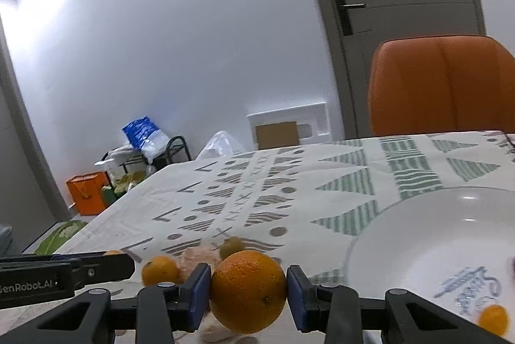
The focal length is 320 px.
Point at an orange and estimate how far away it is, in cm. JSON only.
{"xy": [247, 283], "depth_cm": 11.9}
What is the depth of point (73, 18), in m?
1.82
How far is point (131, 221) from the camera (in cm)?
46.1
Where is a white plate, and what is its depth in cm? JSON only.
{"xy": [433, 239], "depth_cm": 24.5}
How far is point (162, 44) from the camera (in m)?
1.78
